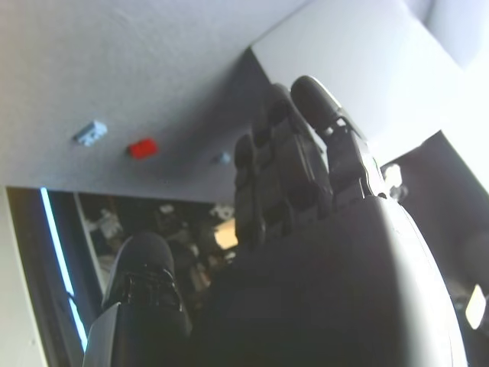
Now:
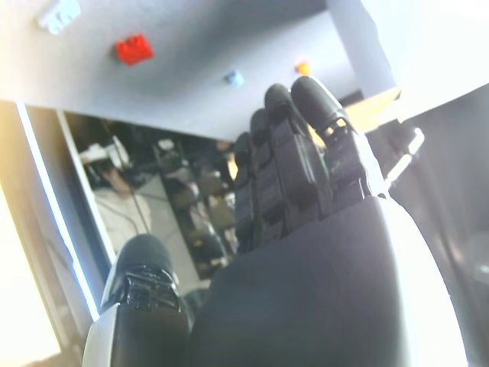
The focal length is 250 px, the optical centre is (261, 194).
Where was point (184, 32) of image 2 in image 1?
[181, 134]
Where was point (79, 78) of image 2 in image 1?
[100, 169]
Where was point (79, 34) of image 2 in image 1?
[104, 143]
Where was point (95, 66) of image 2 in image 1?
[113, 161]
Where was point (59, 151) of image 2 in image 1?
[71, 222]
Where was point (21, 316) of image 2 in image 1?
out of view
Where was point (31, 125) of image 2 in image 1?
[50, 201]
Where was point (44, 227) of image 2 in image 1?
[53, 292]
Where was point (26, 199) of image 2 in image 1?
[40, 267]
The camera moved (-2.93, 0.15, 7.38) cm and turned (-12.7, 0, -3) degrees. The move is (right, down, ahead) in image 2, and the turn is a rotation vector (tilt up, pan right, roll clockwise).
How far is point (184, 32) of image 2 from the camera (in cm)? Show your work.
In image 1: (181, 134)
Lens distortion: small
Without the rotation = (181, 134) rotated by (12.7, 0, 3) degrees = (179, 66)
Parallax in y = 66 − 32 = 34 px
Pixels from centre = 66 − 194 = -128 px
Depth = (focal length × move down − pixels from centre × move ahead) ÷ parallax = (250 × 0.15 − (-128) × 7.38) ÷ 34 = (37.5 − (-944.64)) ÷ 34 = 982.14 ÷ 34 = 28.9 cm
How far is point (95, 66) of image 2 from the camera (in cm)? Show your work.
In image 1: (113, 161)
Lens distortion: small
Without the rotation = (113, 161) rotated by (12.7, 0, 3) degrees = (108, 94)
Parallax in y = 94 − 66 = 28 px
Pixels from centre = 94 − 194 = -100 px
Depth = (focal length × move down − pixels from centre × move ahead) ÷ parallax = (250 × 0.15 − (-100) × 7.38) ÷ 28 = (37.5 − (-738)) ÷ 28 = 775.5 ÷ 28 = 27.7 cm
